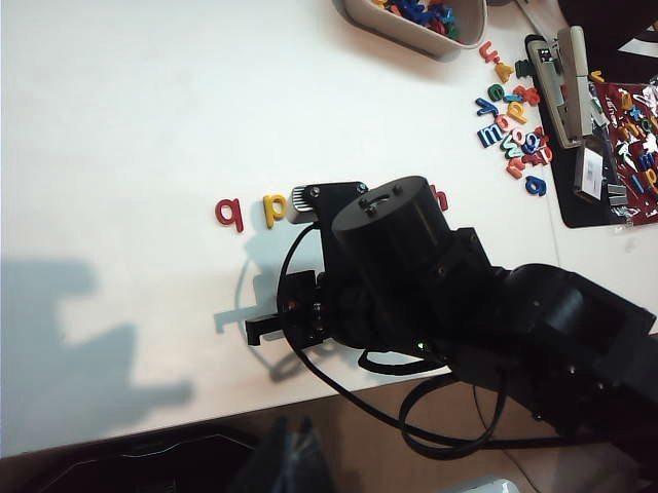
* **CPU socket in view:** False
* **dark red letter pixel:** (229,213)
